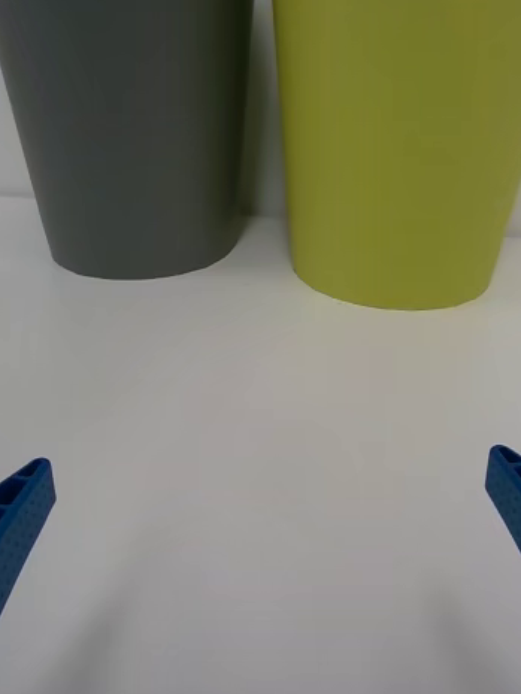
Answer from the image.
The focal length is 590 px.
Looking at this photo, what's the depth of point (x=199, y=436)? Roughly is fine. 290 mm
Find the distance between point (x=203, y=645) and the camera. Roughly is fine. 201 mm
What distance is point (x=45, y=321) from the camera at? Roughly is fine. 387 mm
